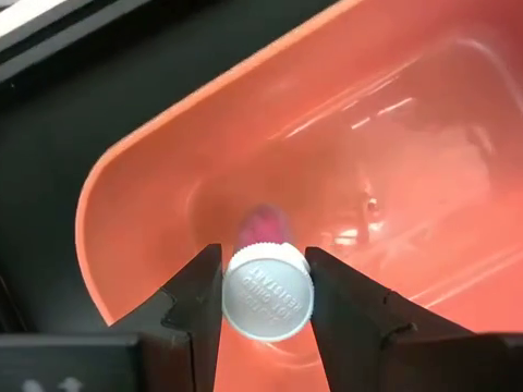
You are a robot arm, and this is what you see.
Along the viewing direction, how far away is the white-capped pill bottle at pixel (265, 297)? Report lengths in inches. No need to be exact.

4 inches.

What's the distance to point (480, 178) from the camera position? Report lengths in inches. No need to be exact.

7 inches.

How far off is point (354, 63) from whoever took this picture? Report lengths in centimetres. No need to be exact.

15 centimetres.

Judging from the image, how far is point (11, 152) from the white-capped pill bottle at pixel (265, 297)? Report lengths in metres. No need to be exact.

0.17 metres.

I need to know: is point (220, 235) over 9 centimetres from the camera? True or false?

True.

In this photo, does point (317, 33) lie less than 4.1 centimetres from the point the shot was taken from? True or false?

False.

